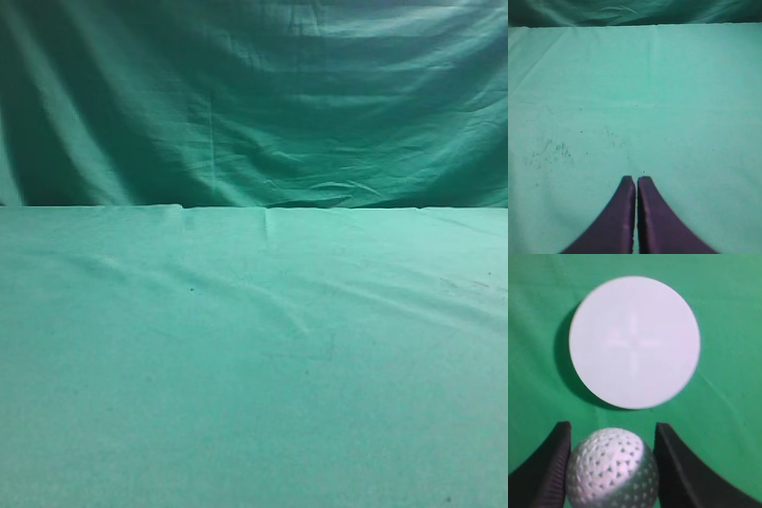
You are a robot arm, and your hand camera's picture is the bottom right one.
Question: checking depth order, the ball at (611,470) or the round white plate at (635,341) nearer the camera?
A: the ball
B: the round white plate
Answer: A: the ball

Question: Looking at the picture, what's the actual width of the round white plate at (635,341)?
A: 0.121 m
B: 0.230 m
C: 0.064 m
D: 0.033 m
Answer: A: 0.121 m

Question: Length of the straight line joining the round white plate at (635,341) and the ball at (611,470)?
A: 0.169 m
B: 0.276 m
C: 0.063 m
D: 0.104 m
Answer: A: 0.169 m

